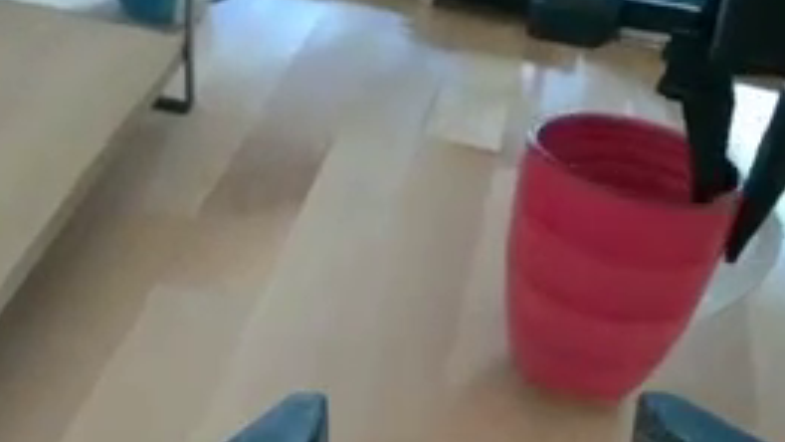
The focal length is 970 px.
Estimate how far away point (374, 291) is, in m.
0.47
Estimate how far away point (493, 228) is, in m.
0.52
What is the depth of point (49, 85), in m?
0.49
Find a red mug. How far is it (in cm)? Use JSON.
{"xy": [613, 252], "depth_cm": 37.3}
